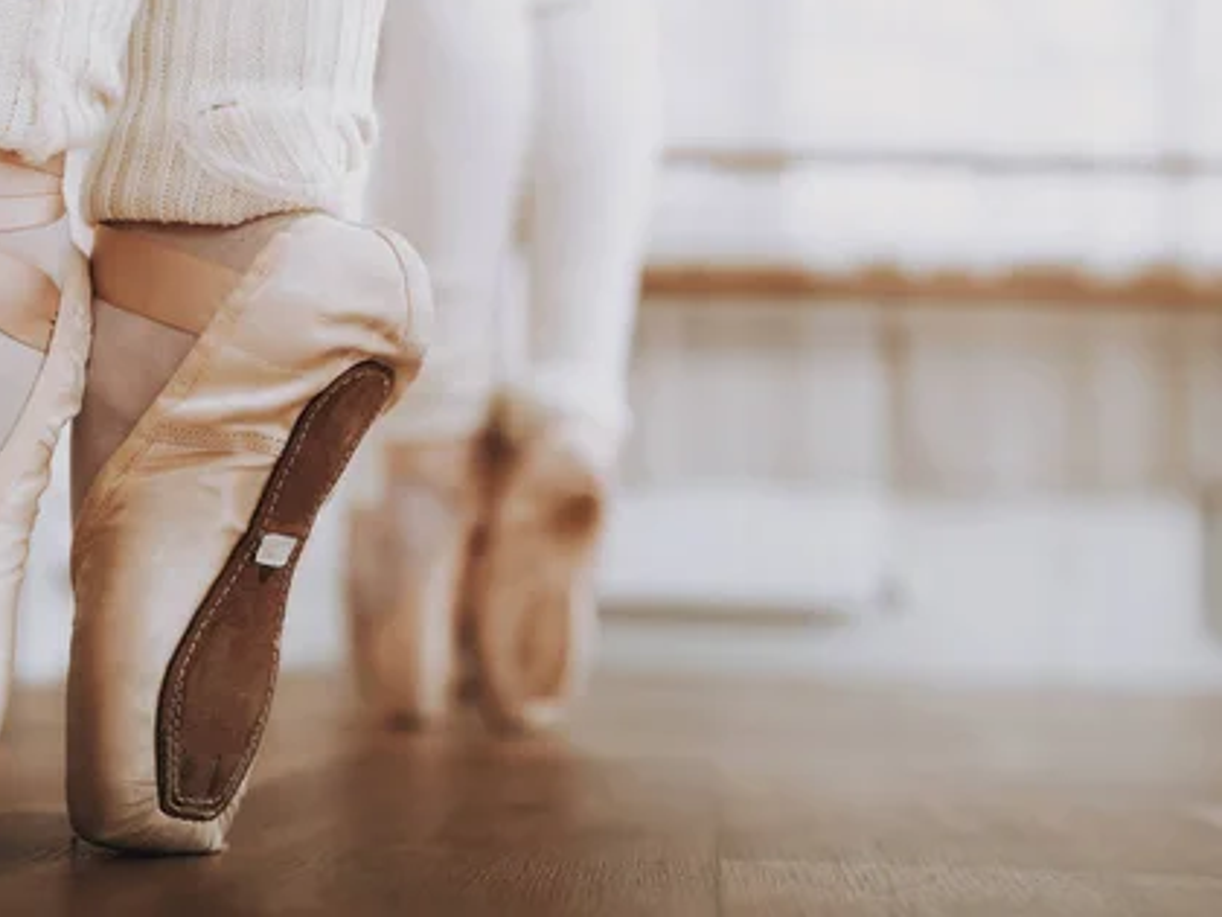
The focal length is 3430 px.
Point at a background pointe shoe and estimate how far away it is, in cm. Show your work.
Location: (536, 574)
Endpoints: (522, 729), (554, 417)
Apparent size = √((554 − 522)² + (729 − 417)²) = 314 px
True size ≈ 18.1 cm
Depth = focal length × true size ÷ apparent size = 3430 × 18.1 ÷ 314 = 197.7 cm
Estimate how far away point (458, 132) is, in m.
1.92
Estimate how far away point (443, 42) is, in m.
1.93
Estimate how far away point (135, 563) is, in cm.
116.1
